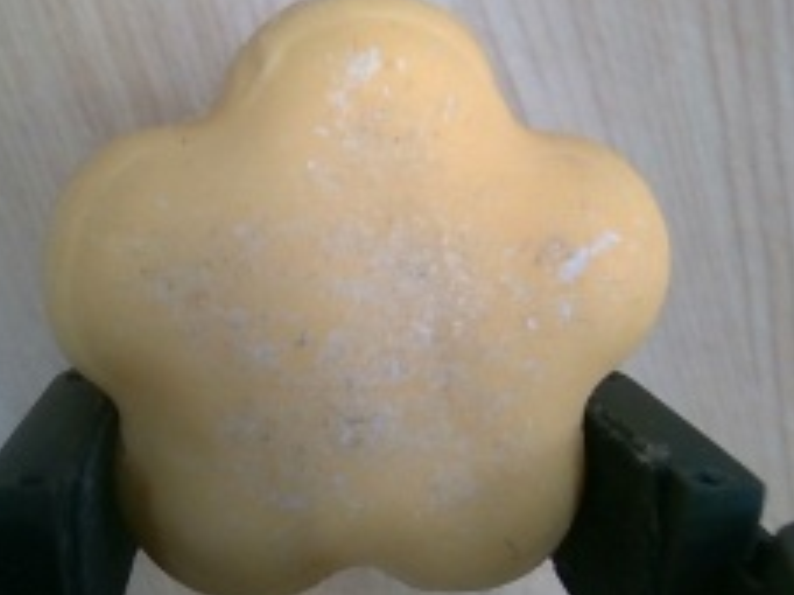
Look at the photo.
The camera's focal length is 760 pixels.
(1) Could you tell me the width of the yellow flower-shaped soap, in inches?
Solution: Roughly 2.5 inches
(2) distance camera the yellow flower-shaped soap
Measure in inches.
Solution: Roughly 2.8 inches
